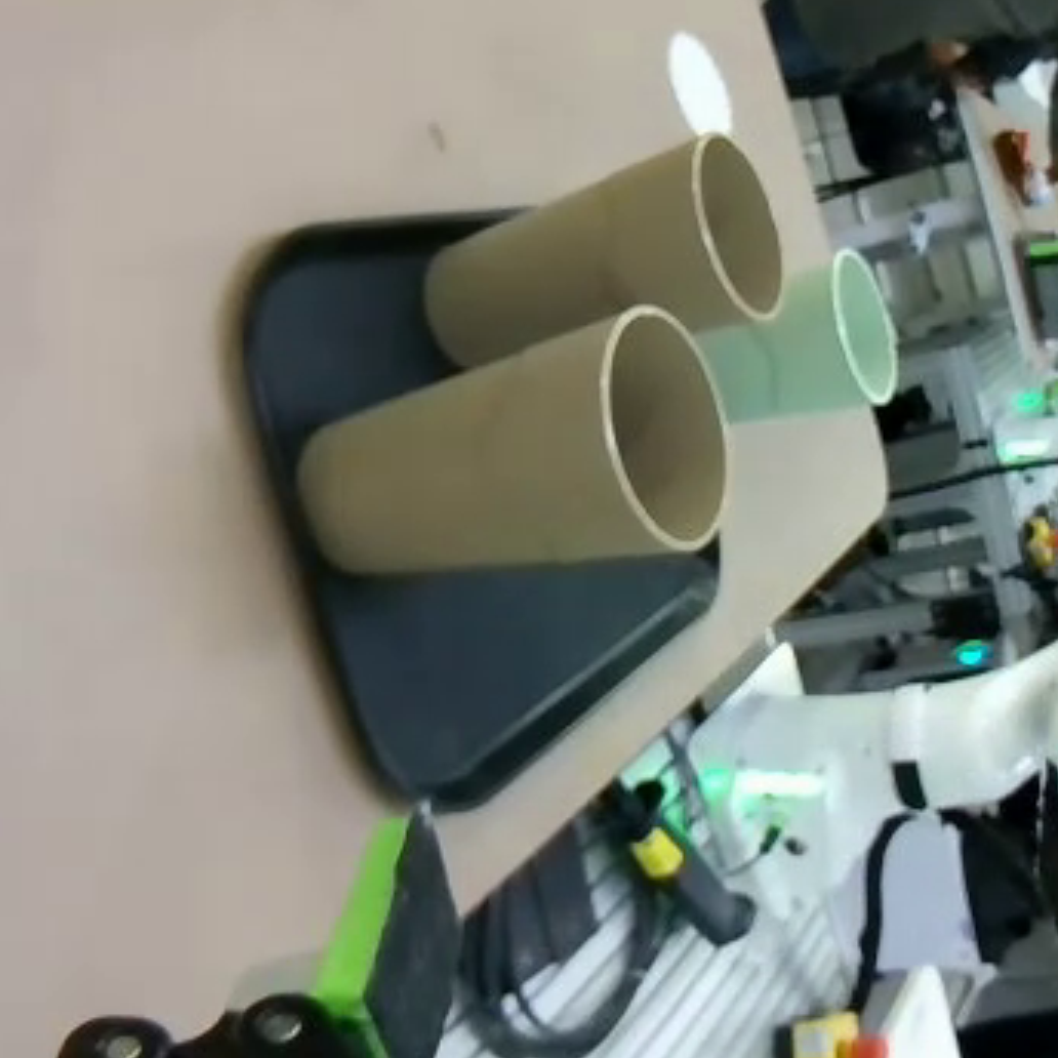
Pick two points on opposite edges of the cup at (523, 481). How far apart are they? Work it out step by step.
Physical size ≈ 15.7 cm
Edges: (327, 555), (718, 408)
Size in the image = √((718 − 327)² + (555 − 408)²) = 418 px
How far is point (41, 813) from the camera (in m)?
0.292
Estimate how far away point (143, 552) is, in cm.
35.5
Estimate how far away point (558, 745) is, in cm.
50.5
